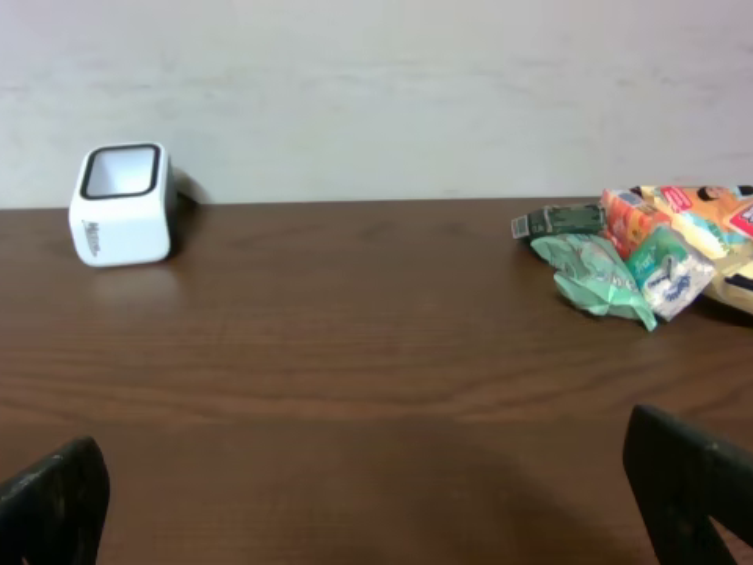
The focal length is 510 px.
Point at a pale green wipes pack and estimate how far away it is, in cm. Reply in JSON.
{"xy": [595, 281], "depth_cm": 39.2}
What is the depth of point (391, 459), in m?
0.295
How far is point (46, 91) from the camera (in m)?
0.554
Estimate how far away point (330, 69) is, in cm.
53.4
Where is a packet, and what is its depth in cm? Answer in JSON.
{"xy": [578, 218], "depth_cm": 45.8}
